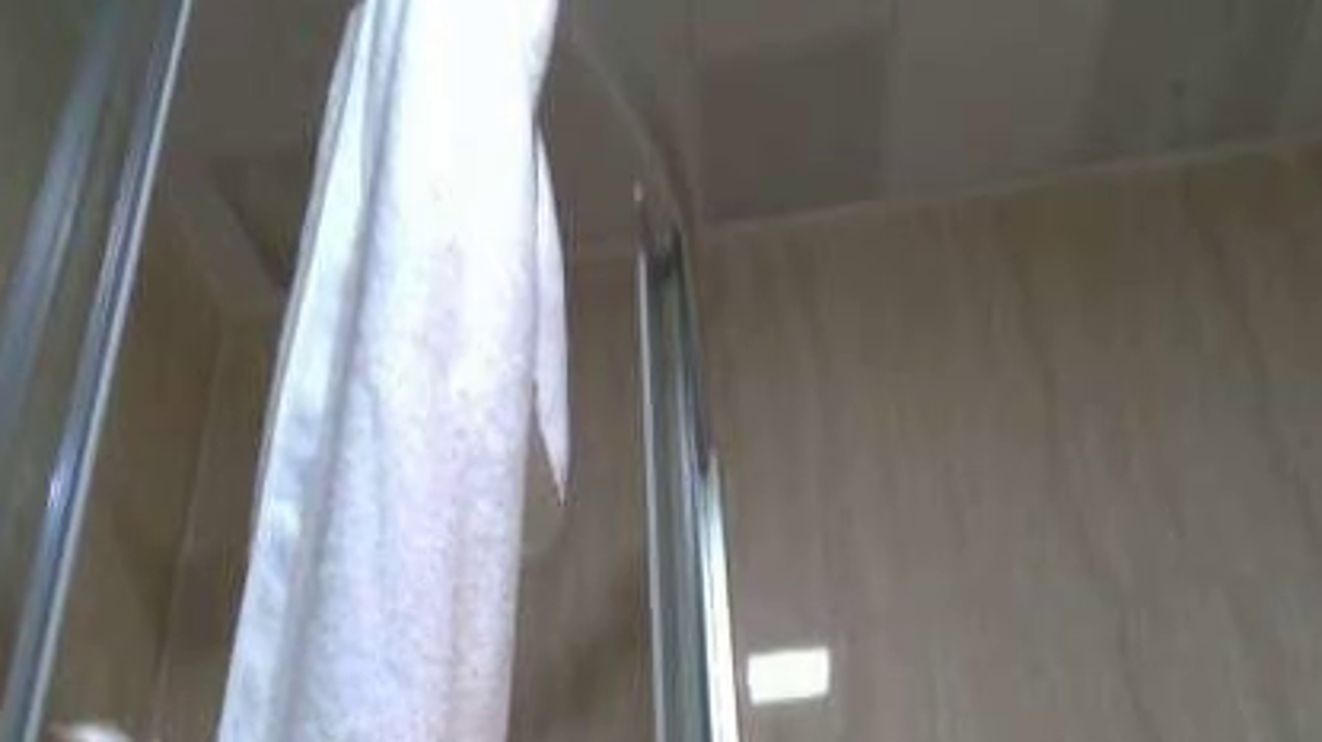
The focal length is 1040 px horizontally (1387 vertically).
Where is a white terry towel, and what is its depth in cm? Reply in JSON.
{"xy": [422, 351], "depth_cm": 65.0}
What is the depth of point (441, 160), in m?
0.74
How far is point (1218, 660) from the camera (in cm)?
135.3
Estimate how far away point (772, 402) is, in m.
1.66
